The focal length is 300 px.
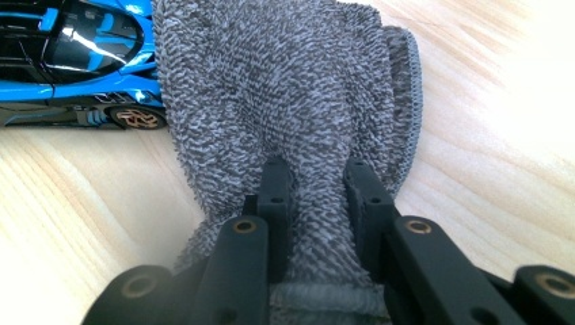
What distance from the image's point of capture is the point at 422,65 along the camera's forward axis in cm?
15.0

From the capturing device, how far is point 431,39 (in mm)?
156

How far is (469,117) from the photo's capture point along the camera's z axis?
14.0cm

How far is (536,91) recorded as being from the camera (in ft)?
0.48

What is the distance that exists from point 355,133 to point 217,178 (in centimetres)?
4.9

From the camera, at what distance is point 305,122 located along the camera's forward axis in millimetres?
93

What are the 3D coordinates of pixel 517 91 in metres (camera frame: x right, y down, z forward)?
(0.115, -0.036, 0.145)

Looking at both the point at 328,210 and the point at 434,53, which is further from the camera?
the point at 434,53

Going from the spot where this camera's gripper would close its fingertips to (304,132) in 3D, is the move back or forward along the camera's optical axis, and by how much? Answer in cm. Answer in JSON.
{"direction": "back", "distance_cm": 2.0}

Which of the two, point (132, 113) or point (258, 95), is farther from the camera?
point (132, 113)

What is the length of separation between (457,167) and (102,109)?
15.5cm

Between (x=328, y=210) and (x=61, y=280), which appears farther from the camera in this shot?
(x=61, y=280)

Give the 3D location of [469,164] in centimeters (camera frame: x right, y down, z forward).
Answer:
(8.3, 0.1, 13.2)

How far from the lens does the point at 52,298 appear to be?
112mm

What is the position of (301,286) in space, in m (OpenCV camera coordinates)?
(0.004, 0.032, 0.075)

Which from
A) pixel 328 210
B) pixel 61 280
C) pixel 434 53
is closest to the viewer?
pixel 328 210

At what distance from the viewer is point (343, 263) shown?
76 mm

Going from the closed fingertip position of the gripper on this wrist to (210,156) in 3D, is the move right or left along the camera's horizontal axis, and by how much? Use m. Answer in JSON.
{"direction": "left", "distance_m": 0.033}

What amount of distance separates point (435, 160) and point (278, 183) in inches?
3.43

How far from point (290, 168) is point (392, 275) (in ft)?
0.14

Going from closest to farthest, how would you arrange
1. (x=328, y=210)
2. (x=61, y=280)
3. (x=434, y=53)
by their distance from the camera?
1. (x=328, y=210)
2. (x=61, y=280)
3. (x=434, y=53)

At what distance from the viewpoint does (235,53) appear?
0.10 meters

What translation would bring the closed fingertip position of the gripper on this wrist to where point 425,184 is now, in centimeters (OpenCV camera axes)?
(5.2, 0.1, 1.6)

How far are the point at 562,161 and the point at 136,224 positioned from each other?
19.0cm

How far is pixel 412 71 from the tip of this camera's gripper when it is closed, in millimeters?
62

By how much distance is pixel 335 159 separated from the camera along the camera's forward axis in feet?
0.30

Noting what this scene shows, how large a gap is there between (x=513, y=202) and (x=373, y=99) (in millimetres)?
81
